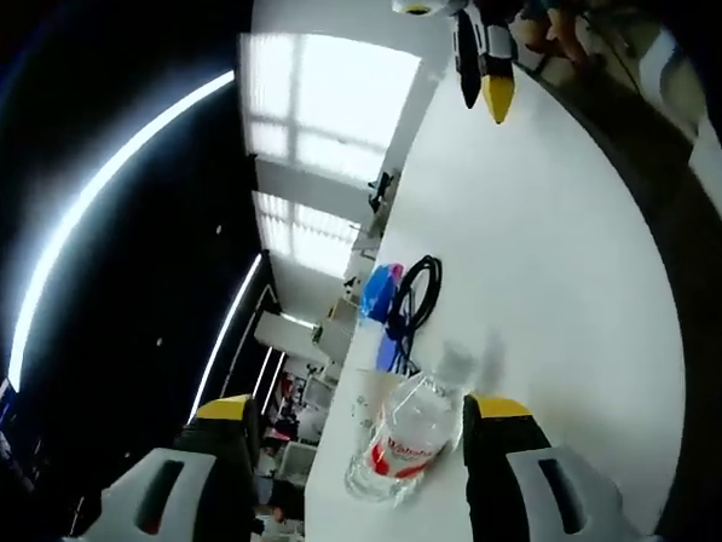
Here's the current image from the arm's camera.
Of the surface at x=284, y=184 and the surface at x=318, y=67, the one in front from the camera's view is the surface at x=318, y=67.
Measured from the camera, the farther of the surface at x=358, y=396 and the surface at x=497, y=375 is the surface at x=358, y=396.
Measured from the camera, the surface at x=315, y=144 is 2.71 m away.
